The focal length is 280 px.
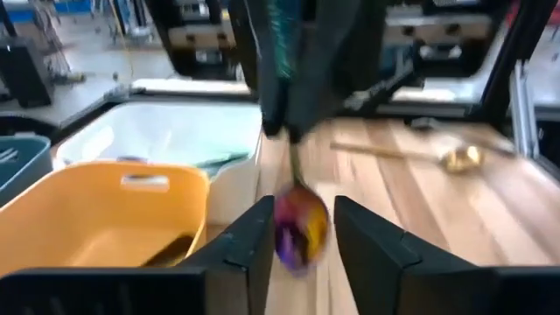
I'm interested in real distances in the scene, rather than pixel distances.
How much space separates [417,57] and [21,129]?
541mm

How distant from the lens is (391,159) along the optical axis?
41.3cm

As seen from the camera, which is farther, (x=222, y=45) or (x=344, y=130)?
(x=344, y=130)

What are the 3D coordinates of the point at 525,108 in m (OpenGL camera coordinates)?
(0.385, 0.082, -0.444)

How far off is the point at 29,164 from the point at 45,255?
0.09m

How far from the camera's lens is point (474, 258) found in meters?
0.27

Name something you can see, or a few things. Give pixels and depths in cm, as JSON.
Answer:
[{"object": "iridescent pink-purple spoon", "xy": [301, 229], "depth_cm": 11.5}]

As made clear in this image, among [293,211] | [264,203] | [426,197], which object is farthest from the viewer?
[426,197]

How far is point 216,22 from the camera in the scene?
0.15 meters

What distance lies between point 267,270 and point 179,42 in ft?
0.47

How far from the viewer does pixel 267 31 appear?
113 mm

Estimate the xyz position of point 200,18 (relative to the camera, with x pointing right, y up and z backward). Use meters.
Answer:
(-0.045, 0.078, -0.155)

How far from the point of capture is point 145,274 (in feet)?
0.11

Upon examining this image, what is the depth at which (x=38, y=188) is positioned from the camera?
0.23 m

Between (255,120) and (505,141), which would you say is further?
(505,141)

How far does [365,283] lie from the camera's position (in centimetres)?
7.8

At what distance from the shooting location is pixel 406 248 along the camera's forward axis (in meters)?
0.07

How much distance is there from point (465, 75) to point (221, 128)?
0.932 ft
